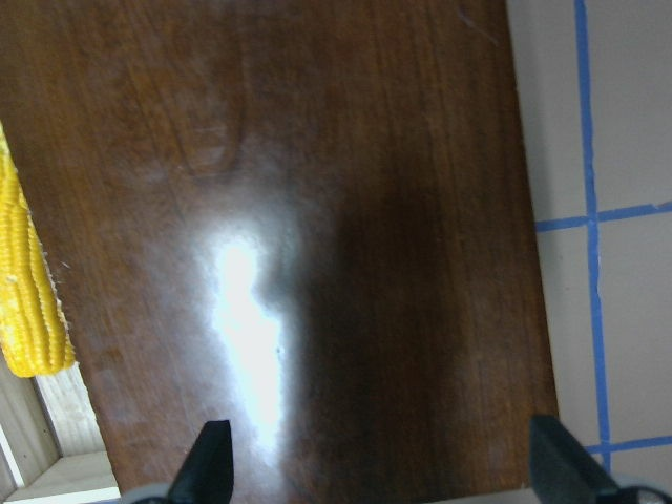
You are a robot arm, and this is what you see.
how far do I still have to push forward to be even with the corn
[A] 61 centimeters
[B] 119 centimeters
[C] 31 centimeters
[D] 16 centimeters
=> D
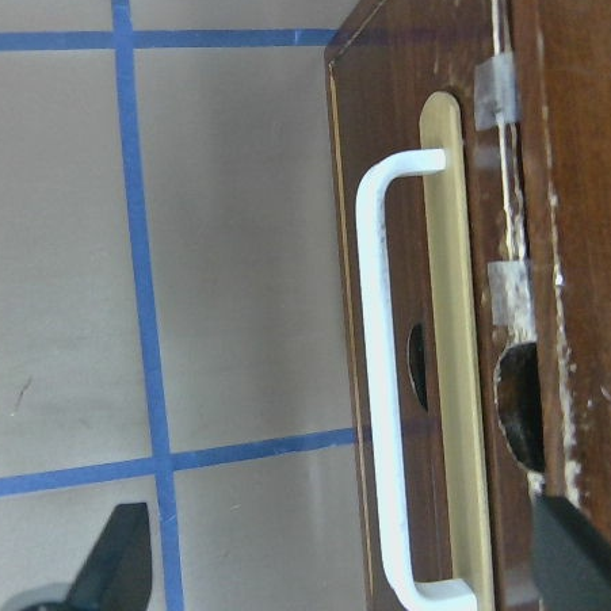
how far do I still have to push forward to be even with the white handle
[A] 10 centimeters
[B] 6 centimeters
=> B
